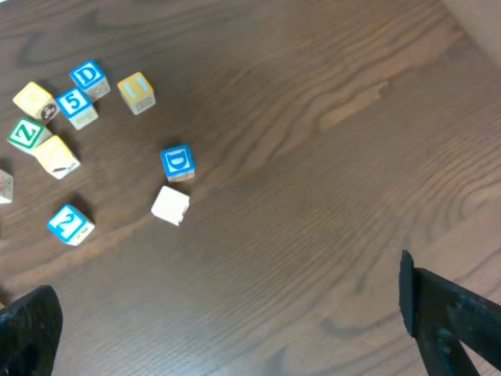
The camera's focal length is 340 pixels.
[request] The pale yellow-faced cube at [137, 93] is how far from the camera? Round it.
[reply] 15 inches
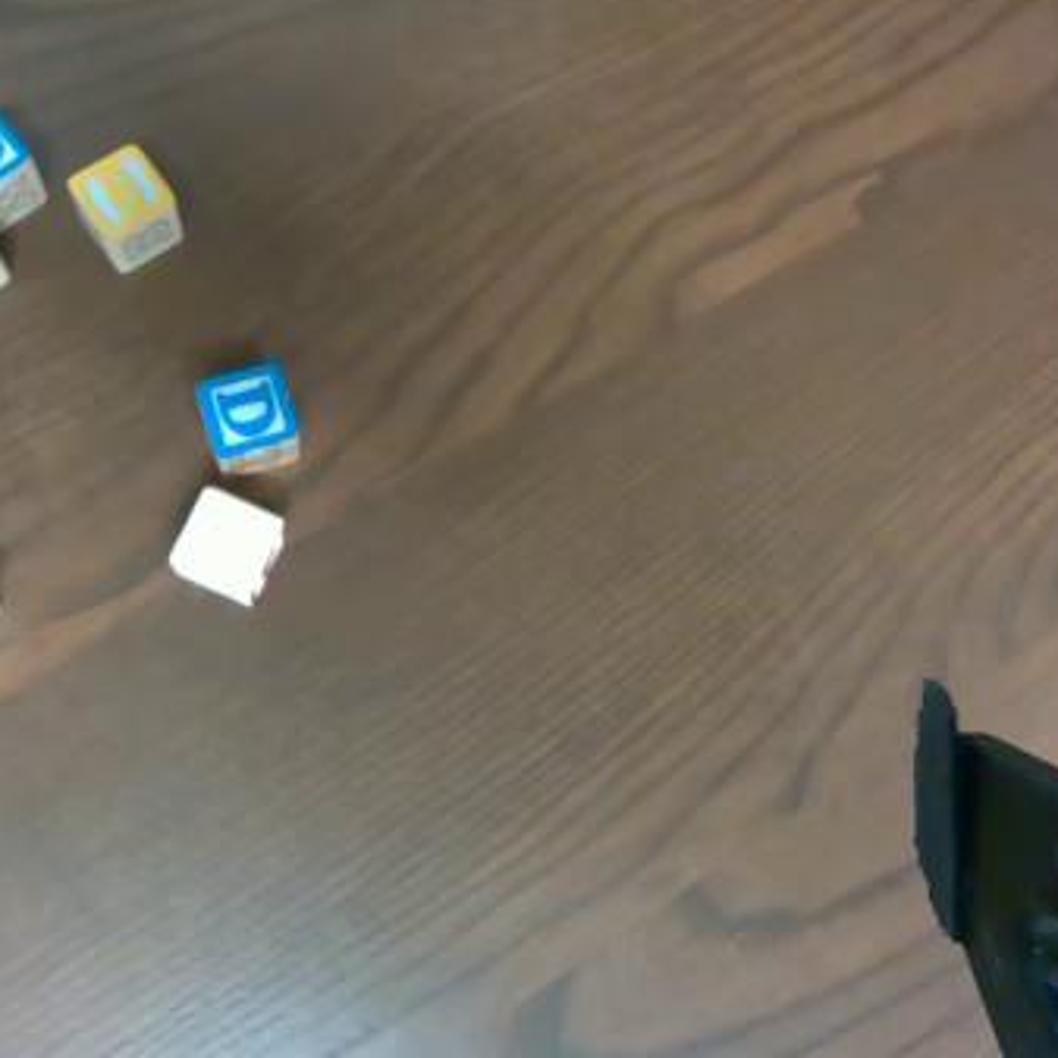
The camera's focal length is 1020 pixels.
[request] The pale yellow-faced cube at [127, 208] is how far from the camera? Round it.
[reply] 15 inches
